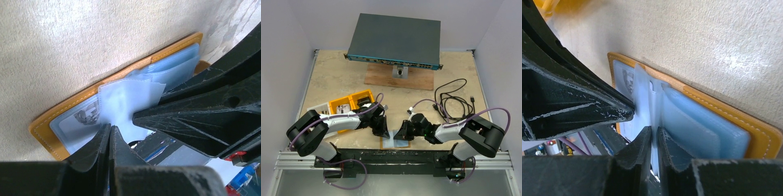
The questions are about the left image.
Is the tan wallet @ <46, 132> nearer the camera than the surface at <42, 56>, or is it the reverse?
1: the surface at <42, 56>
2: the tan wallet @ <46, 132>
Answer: 1
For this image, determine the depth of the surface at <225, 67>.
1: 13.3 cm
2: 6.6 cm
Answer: 1
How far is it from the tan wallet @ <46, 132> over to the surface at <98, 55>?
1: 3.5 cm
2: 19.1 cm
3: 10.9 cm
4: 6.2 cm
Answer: 4
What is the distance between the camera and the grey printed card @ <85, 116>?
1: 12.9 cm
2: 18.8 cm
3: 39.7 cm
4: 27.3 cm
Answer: 1
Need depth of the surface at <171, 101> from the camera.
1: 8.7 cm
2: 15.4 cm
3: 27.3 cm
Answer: 2
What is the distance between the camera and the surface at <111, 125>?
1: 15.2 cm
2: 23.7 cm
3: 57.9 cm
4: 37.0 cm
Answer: 1
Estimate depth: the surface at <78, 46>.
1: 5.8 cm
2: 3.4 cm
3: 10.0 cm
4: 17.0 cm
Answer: 3
